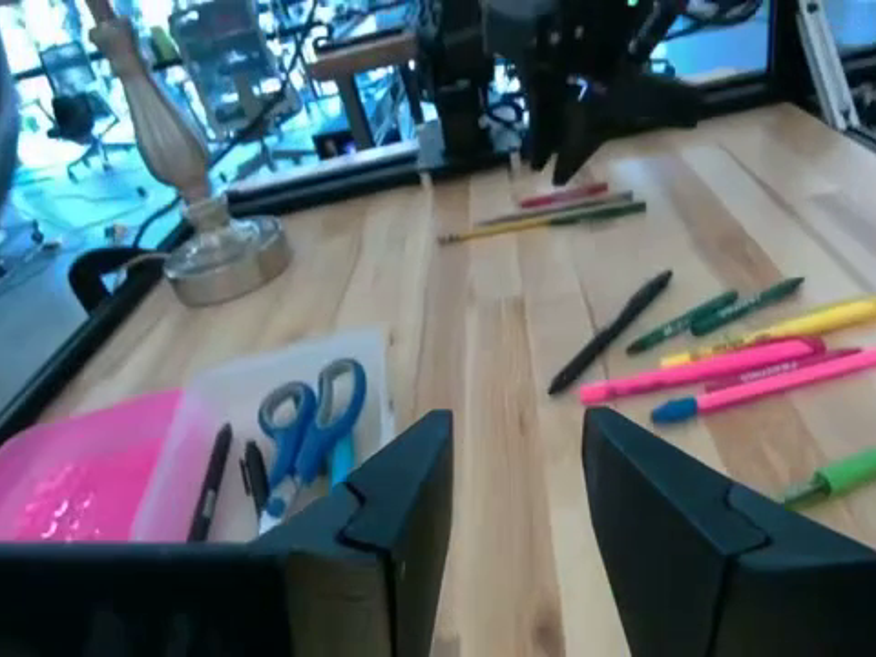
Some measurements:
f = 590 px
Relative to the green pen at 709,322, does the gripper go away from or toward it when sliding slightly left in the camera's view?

Away from

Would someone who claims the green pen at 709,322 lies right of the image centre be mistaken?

No

